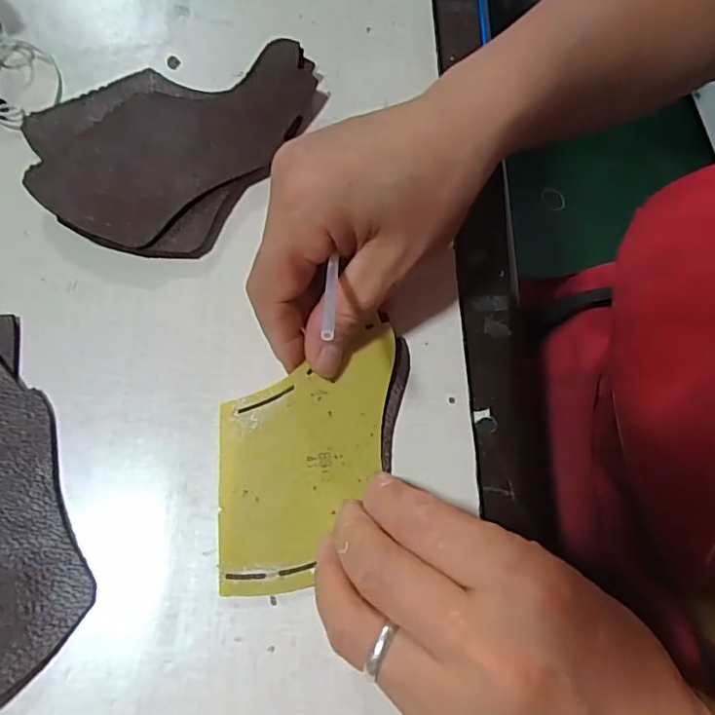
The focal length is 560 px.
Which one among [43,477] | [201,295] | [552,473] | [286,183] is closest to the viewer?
[286,183]

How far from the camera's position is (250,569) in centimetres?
22.6

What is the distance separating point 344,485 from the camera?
9.36 inches

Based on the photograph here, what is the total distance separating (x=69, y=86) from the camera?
0.316 meters

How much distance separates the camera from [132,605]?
0.734 ft

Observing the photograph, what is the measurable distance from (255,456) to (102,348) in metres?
0.093

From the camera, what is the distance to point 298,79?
11.80 inches

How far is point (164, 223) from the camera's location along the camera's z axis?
0.274m

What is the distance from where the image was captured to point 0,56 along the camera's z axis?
320 millimetres

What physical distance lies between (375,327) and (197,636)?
0.479ft

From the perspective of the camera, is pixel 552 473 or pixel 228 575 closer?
pixel 228 575

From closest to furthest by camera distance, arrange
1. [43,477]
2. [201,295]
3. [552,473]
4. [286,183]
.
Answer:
[286,183], [43,477], [201,295], [552,473]

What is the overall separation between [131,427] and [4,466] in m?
0.053

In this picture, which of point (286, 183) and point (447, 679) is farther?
point (286, 183)

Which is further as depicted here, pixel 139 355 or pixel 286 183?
pixel 139 355

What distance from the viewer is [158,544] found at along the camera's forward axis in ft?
0.757

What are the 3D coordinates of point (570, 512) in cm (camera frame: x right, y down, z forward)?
(10.9, 8.0, 28.7)

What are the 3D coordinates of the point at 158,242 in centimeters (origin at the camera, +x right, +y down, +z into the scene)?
(-9.7, -5.6, 27.2)

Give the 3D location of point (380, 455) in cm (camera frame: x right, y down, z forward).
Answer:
(1.0, 4.3, 24.4)

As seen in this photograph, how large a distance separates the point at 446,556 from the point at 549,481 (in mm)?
151

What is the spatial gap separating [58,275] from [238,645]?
190mm

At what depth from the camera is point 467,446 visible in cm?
25.1
